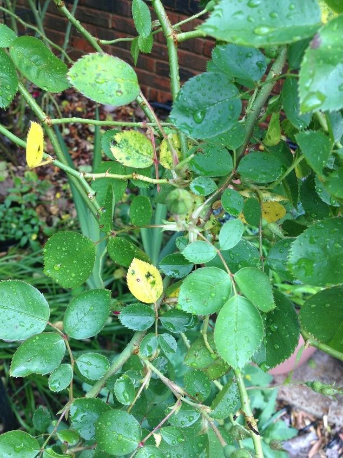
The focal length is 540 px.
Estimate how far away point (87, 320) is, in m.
0.499
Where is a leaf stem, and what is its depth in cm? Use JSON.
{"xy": [262, 98], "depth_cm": 43.6}
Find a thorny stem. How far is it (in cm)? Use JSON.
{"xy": [106, 123], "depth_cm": 51.2}
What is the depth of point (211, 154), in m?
0.449
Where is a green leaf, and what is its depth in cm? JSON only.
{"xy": [280, 331], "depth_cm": 46.1}
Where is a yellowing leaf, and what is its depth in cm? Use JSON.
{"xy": [144, 281], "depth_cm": 47.5}
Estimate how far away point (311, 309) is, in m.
0.438
